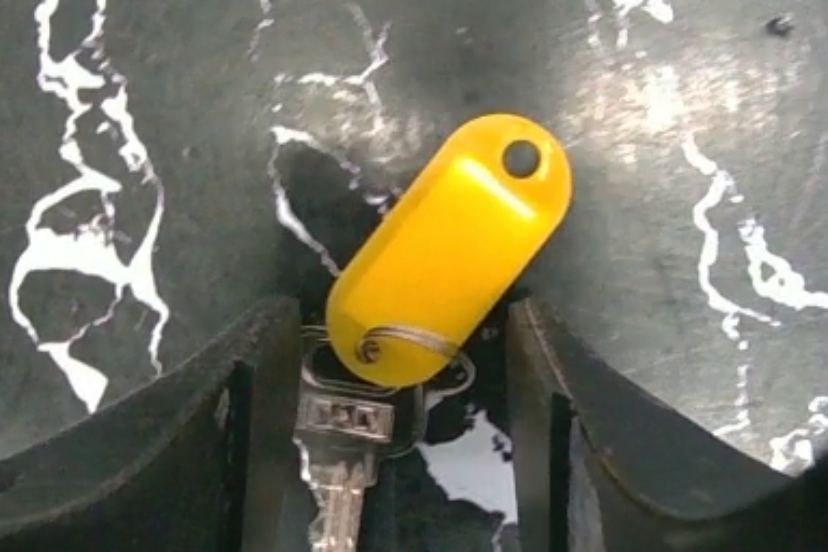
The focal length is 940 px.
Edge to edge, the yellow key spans 0.8 in.
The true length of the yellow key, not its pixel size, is 1.8 in.
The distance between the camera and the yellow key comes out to 5.3 in.
